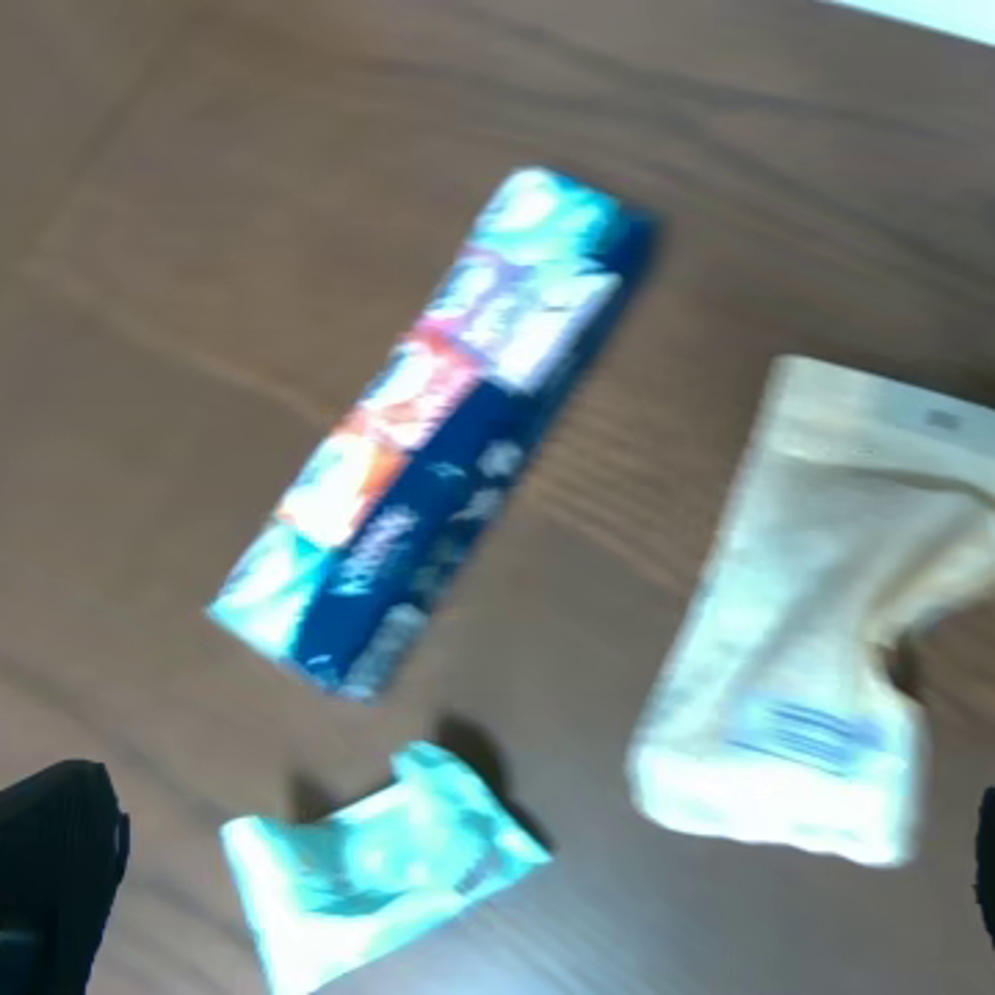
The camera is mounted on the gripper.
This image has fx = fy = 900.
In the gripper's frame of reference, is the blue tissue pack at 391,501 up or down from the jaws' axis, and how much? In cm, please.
10.5 down

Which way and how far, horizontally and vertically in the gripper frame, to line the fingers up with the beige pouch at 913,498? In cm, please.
15.9 to the right; 9.9 down

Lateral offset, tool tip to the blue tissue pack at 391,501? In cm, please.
7.0 to the left

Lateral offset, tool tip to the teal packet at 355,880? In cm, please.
8.3 to the left

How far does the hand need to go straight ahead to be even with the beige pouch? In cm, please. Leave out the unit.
28.0

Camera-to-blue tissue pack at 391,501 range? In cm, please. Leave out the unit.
40.1

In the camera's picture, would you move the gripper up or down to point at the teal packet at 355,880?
down

